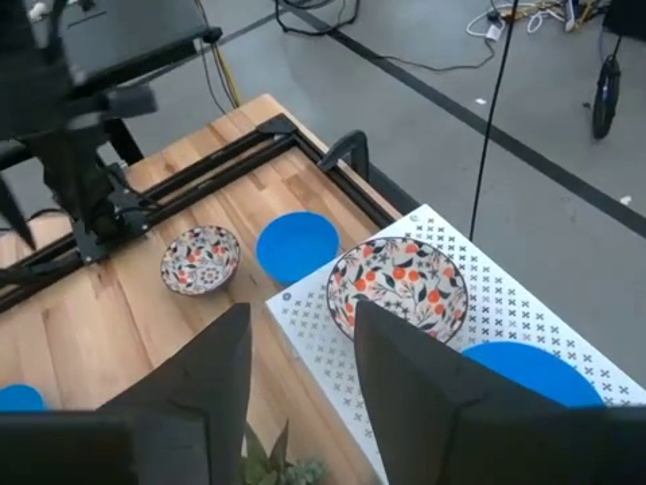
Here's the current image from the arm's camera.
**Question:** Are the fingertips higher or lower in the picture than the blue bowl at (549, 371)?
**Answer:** In the picture, the fingertips appear higher than the blue bowl at (549, 371).

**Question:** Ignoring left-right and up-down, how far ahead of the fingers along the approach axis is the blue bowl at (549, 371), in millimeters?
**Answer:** Close to 181 millimeters.

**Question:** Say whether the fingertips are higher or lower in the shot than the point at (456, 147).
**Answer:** The fingertips are lower in the shot.

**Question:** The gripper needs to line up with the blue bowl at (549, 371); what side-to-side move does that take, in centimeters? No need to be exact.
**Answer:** 21 centimeters right, roughly.

